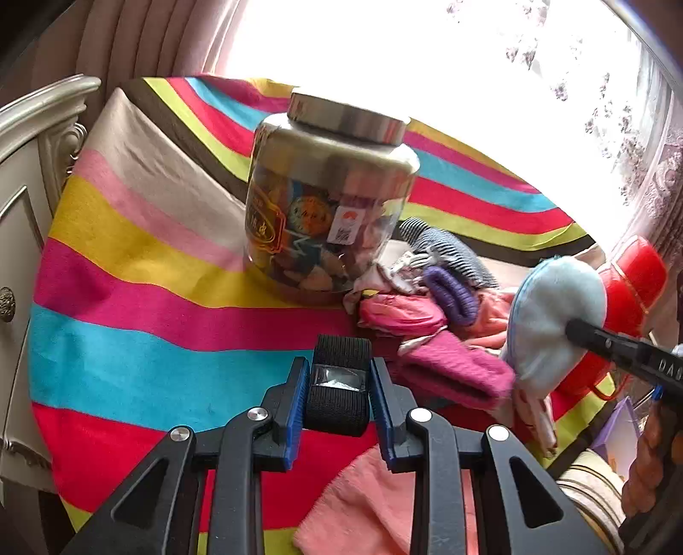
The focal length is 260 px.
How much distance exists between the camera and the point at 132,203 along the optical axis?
15.7cm

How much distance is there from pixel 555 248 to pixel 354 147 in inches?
23.15

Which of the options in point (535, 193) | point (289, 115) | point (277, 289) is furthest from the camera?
point (535, 193)

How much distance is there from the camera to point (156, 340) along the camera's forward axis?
14.8 centimetres

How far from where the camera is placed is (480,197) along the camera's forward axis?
1.610ft

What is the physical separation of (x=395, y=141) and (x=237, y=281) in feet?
0.59

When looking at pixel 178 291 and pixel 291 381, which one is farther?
pixel 178 291

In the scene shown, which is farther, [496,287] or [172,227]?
[496,287]

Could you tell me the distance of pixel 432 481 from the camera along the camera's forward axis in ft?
0.16

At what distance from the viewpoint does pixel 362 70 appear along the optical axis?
0.40m

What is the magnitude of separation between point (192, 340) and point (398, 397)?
6.10 inches

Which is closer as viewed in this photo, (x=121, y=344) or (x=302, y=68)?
(x=121, y=344)

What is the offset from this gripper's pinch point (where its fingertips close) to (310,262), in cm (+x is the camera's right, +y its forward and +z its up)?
(-2.1, 7.9, 6.0)

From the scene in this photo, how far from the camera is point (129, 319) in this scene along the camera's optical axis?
0.14 m

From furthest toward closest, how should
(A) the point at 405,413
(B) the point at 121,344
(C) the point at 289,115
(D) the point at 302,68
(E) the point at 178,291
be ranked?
(D) the point at 302,68 > (E) the point at 178,291 > (C) the point at 289,115 > (B) the point at 121,344 > (A) the point at 405,413

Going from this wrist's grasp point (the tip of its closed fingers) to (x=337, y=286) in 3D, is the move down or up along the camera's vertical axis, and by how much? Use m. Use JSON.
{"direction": "up", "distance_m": 0.041}

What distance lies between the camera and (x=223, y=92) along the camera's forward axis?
302mm

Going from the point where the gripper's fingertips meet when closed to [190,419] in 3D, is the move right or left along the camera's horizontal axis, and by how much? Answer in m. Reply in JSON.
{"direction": "left", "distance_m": 0.092}

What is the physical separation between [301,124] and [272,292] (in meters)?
0.15

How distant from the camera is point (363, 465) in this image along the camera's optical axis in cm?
14.1

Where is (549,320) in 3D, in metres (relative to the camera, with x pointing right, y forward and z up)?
(0.156, 0.147, -0.020)

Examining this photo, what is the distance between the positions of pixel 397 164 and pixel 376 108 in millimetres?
53

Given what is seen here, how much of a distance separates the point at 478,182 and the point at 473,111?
0.20m

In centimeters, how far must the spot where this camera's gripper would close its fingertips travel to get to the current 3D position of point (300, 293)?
11.1

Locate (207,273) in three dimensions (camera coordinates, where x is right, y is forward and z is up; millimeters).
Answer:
(-116, 218, 18)

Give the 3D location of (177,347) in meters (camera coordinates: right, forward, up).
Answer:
(-0.113, 0.161, -0.038)

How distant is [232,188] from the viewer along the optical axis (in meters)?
0.26
